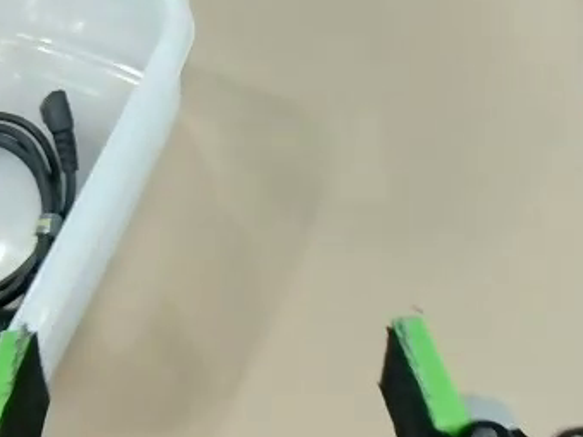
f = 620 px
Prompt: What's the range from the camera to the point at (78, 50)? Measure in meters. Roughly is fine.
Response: 0.41 meters.

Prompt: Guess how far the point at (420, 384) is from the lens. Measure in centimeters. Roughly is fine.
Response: 12 centimeters.

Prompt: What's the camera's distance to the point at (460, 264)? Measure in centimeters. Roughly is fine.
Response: 40 centimeters.

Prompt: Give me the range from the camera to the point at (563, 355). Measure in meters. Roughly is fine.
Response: 0.38 meters.

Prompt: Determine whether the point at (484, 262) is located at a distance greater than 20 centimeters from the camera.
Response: Yes.

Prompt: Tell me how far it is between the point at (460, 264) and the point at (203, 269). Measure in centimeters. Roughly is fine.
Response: 16 centimeters.

